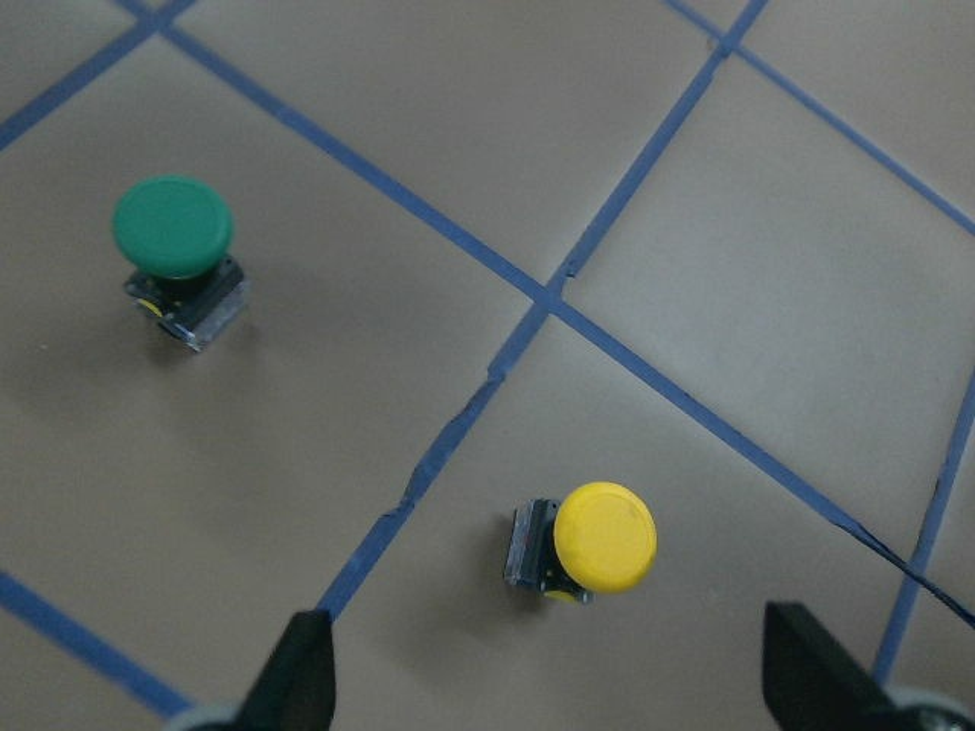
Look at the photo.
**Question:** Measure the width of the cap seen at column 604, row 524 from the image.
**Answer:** 3.6 centimeters.

